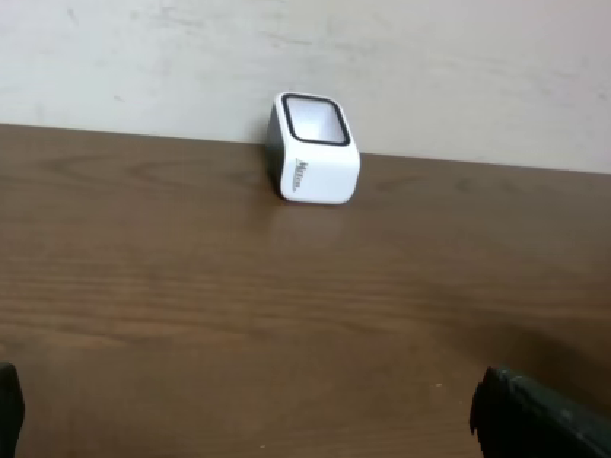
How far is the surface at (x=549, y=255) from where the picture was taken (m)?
0.579 m
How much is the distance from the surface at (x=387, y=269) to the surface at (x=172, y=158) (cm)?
27.6 cm
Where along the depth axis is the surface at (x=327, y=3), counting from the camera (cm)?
56.7 cm
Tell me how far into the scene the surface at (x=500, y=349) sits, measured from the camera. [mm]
408 mm
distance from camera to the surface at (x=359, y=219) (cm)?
53.5 cm
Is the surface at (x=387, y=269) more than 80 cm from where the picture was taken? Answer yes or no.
no
